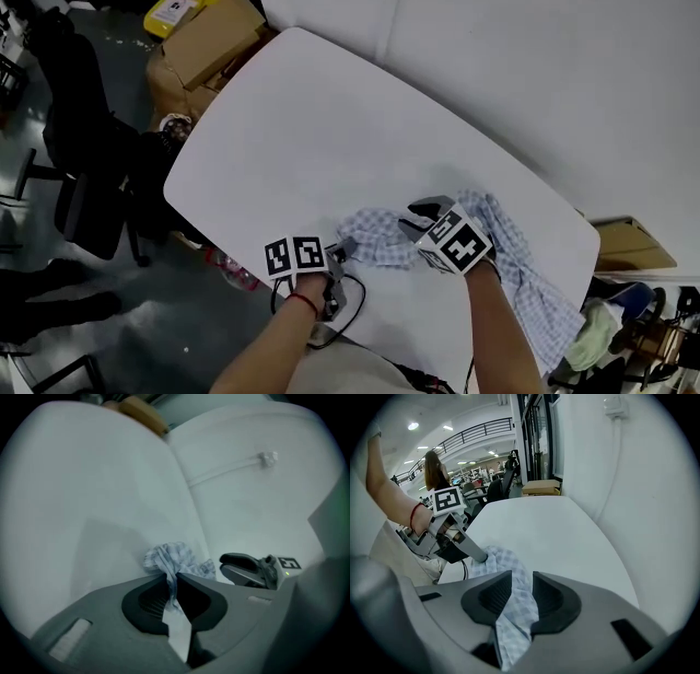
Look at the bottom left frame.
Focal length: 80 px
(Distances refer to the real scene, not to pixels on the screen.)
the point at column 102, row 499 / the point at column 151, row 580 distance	0.115 meters.
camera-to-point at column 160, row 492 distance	0.191 meters.
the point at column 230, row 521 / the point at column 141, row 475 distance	0.533 meters.
